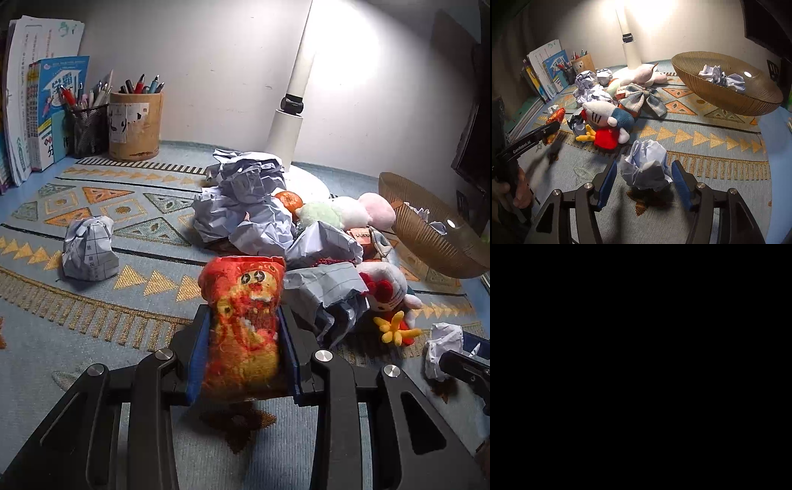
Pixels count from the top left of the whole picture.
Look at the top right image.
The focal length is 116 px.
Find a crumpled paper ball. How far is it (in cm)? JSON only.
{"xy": [646, 165], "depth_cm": 9.7}
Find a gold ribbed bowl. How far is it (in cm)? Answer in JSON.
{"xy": [717, 94], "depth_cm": 12.6}
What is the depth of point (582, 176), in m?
0.15
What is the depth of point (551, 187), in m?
0.14
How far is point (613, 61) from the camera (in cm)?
42.4
